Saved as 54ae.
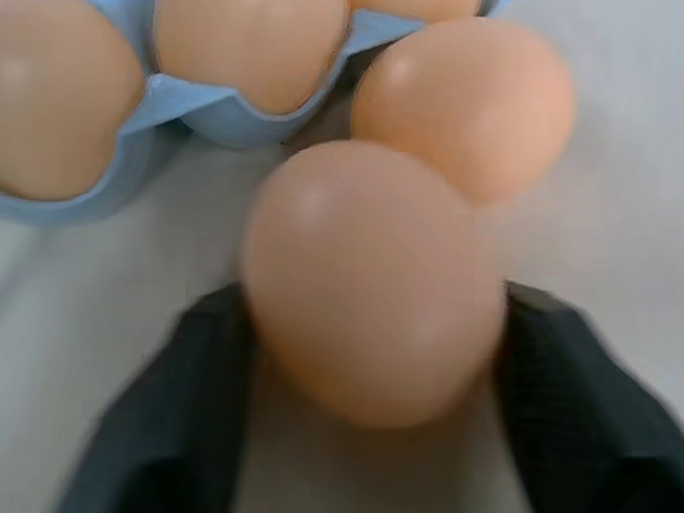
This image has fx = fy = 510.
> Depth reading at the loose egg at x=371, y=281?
7.1 cm.
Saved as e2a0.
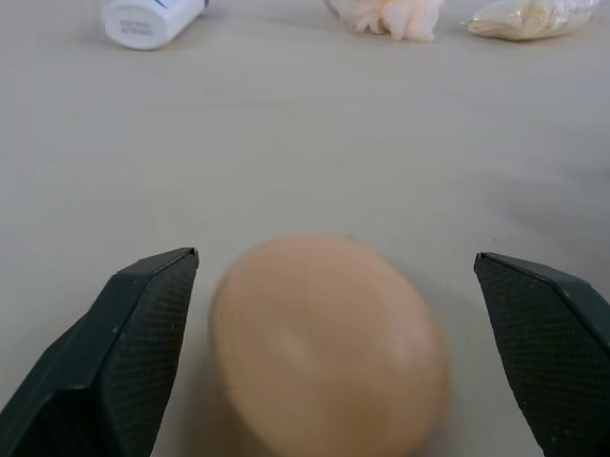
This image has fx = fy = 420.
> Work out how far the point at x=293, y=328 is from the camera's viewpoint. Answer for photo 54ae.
7.4 cm.
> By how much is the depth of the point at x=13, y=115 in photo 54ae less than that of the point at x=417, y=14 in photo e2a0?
26.1 cm.
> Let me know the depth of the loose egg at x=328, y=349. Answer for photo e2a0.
7.9 cm.
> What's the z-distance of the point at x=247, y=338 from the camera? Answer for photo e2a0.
8.1 cm.
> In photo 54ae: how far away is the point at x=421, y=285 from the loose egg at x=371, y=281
0.7 cm.
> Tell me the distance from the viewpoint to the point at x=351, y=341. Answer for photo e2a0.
8.0 cm.
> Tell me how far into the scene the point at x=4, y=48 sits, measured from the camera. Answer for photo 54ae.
8.1 cm.
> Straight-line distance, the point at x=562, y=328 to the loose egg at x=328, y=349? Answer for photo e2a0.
4.0 cm.
